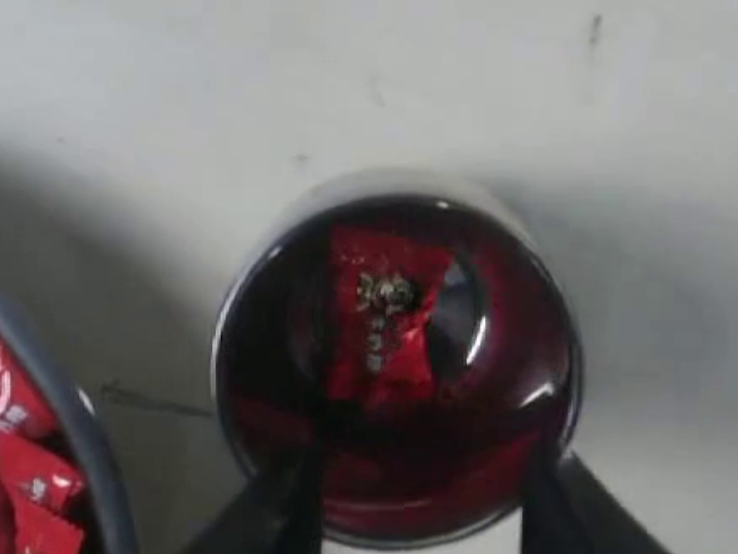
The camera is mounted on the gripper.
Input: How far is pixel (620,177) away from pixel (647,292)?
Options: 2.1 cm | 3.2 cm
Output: 3.2 cm
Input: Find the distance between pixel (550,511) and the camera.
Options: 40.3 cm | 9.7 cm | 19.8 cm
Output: 9.7 cm
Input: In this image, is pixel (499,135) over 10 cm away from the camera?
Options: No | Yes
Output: Yes
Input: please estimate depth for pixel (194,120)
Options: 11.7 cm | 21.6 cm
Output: 21.6 cm
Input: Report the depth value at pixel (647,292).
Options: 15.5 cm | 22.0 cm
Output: 22.0 cm
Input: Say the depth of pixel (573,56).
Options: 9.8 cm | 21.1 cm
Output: 21.1 cm
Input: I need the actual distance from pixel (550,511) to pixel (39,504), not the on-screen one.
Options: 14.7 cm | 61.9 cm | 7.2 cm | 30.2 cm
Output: 14.7 cm
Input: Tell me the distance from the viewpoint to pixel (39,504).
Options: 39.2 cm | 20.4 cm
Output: 20.4 cm
